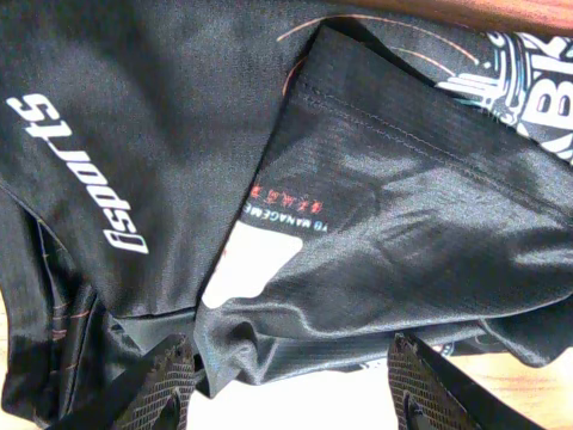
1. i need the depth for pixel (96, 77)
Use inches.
4
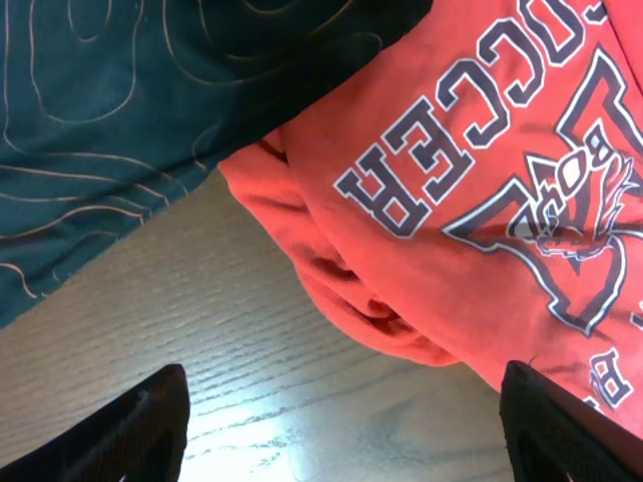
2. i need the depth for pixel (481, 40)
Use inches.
9
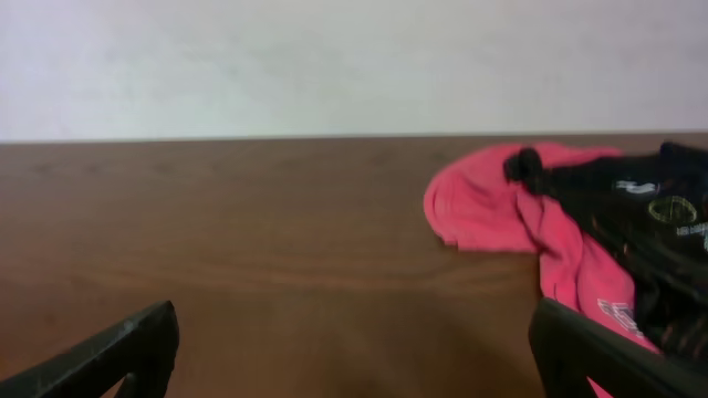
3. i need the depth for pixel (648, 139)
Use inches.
22
